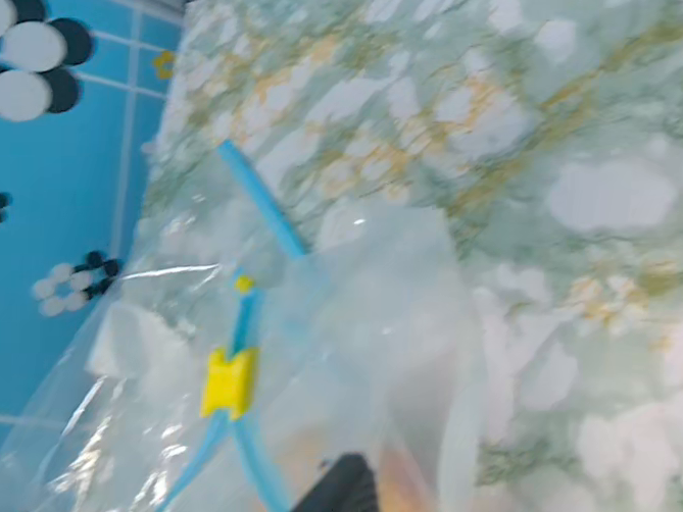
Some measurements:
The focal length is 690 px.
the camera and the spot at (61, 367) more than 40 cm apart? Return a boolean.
true

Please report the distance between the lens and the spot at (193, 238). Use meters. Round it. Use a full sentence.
The z-distance from the camera to the spot at (193, 238) is 0.70 m.

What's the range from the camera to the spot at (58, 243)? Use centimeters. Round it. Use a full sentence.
The camera sees the spot at (58, 243) at a depth of 81 cm.

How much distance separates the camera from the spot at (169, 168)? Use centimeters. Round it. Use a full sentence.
The spot at (169, 168) appears at a camera distance of 76 cm.

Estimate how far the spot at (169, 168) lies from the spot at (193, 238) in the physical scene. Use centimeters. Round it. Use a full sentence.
Measured point to point, the spot at (193, 238) and the spot at (169, 168) are 10 cm apart.

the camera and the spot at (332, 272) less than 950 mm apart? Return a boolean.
true

